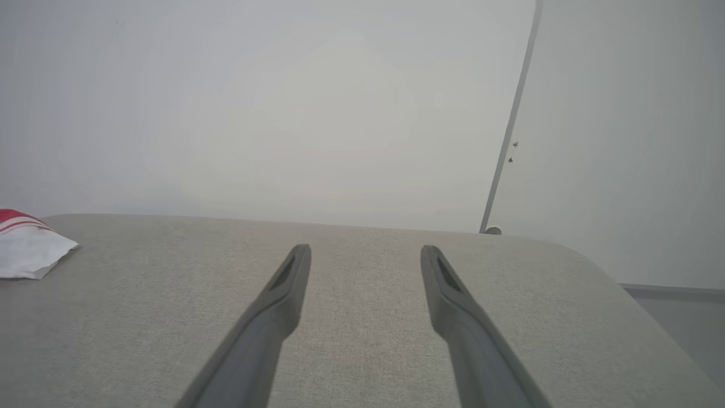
Input: Tell me the distance from the viewpoint to point (182, 83).
Options: 1139 mm | 150 mm | 295 mm | 580 mm
Output: 580 mm
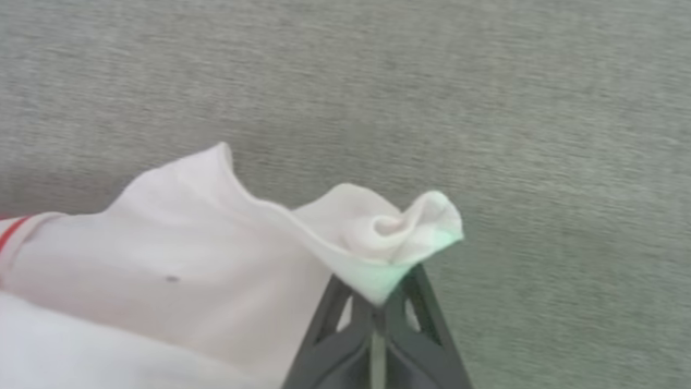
Input: Tell me the distance from the viewpoint to point (529, 243).
Options: 84 mm | 325 mm | 166 mm | 637 mm
Output: 166 mm
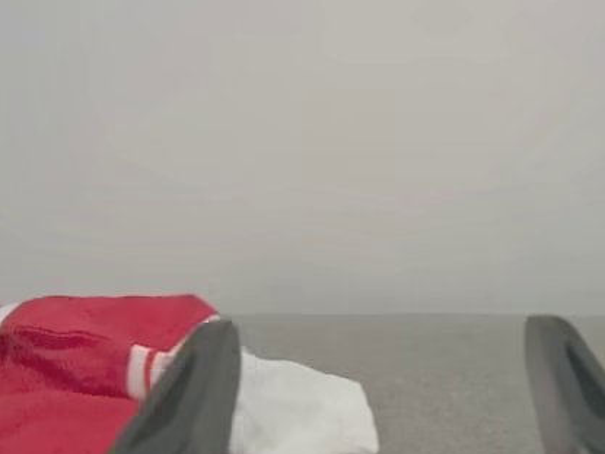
Input: Tell me the distance from the viewpoint to point (349, 251).
Options: 1241 mm | 228 mm | 401 mm | 706 mm
Output: 706 mm
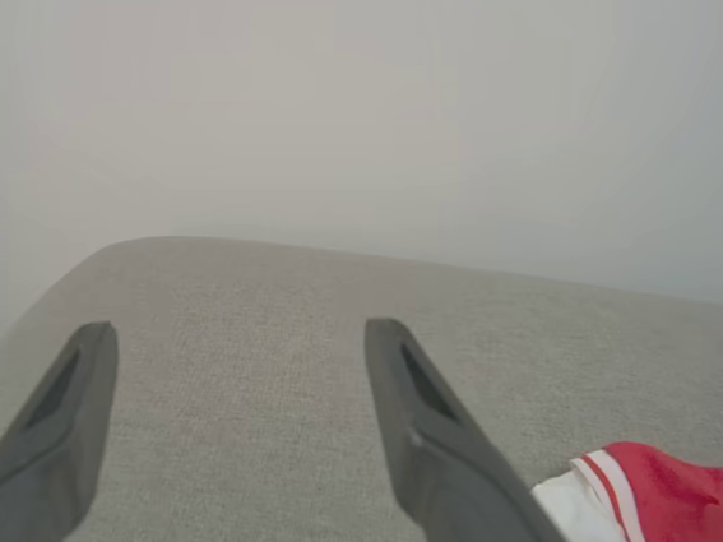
Input: Tell me the distance from the viewpoint to point (100, 188).
Options: 1037 mm | 720 mm
Output: 720 mm
